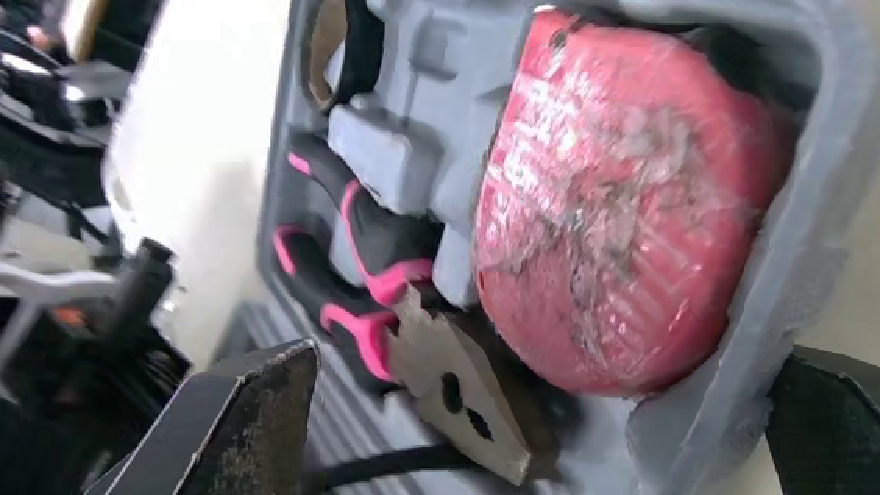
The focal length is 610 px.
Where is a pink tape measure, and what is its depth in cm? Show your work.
Pixel: (624, 214)
Endpoints: (567, 389), (677, 39)
Size in pixels = sqrt((677 - 567)**2 + (389 - 39)**2) = 367 px
True size ~ 5.5 cm
Distance from the camera = focal length * true size / size in pixels = 610 * 5.5 / 367 = 9.1 cm
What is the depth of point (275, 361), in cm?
8.3
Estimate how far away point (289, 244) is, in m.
0.205
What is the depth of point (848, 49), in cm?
6.8
